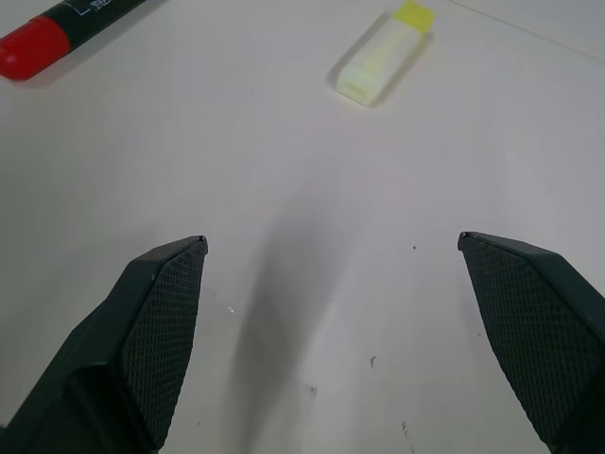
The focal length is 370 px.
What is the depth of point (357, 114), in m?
0.20
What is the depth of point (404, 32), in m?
0.23
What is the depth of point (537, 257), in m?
0.07
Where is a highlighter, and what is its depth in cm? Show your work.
Location: (383, 59)
Endpoints: (369, 38), (402, 66)
Span in pixels = √((402 − 369)² + (66 − 38)²) = 43 px
Actual span ≈ 2.6 cm
Depth = focal length × actual span / span in pixels = 370 × 2.6 / 43 = 22.4 cm
